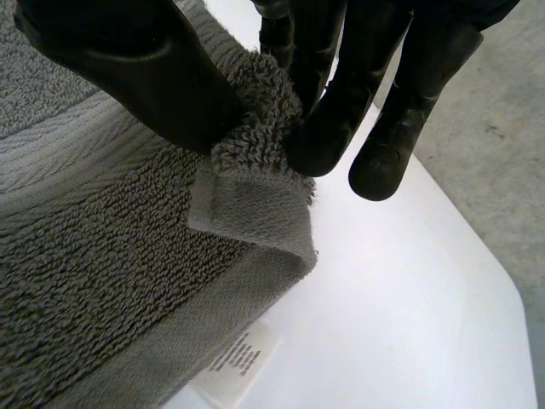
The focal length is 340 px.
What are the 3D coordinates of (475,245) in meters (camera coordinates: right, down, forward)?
(0.309, 0.066, 0.499)

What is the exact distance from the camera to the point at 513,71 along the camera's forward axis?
44.8 centimetres

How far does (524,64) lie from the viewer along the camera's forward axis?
0.440m

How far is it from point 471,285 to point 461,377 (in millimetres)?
154

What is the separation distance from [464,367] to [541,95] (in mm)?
374

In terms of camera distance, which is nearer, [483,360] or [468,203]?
[483,360]

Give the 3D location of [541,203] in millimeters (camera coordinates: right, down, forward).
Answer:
(393, 2, 481)

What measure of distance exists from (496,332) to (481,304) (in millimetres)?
33

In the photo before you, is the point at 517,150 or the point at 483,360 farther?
the point at 517,150

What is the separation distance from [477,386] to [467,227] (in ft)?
0.956

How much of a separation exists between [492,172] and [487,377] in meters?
0.311

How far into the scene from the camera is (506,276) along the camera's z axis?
0.518 meters

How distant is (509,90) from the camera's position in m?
0.457

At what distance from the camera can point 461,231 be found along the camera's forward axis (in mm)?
493

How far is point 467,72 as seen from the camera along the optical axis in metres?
0.475

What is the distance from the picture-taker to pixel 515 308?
0.475m

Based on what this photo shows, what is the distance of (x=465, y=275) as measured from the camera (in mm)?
403

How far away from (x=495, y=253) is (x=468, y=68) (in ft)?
0.952

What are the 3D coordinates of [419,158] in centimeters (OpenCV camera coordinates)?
(24.5, -7.0, 54.6)

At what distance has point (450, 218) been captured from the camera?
1.599 ft
